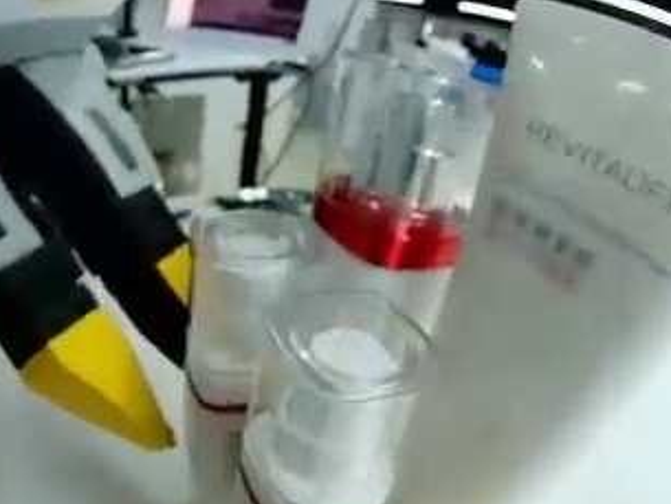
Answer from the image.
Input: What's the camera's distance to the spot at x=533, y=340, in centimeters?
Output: 8.2 cm
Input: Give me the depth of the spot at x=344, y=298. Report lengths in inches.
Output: 3.4 in
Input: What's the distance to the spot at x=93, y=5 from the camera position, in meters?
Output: 0.111 m
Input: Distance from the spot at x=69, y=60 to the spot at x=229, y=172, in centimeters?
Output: 196.2 cm
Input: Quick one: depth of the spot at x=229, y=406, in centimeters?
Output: 10.4 cm
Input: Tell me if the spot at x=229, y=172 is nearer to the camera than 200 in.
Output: yep
